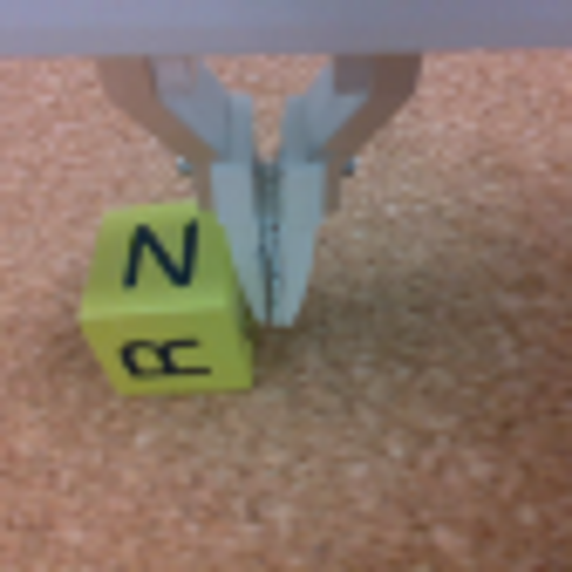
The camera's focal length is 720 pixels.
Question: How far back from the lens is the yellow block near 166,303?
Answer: 17.0 cm

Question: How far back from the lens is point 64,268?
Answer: 21.3 cm

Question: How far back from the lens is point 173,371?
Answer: 18.9 cm

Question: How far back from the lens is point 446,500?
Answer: 15.7 cm

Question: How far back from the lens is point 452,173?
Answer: 22.3 cm

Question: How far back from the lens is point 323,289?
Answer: 19.9 cm

